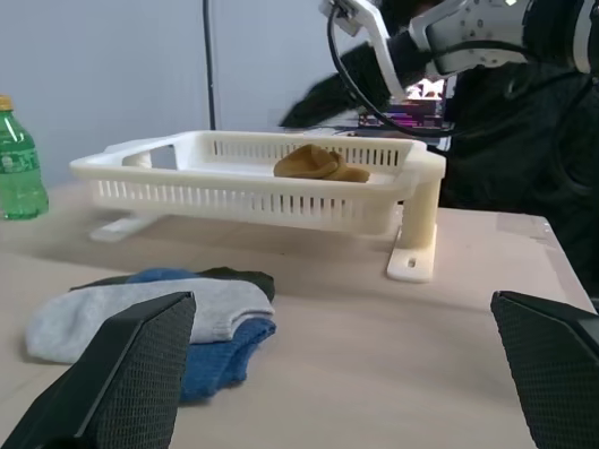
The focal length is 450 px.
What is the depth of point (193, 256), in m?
0.503
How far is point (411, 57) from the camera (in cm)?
35.5
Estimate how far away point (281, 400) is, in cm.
28.2
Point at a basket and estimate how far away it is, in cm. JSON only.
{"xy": [247, 192], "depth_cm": 40.9}
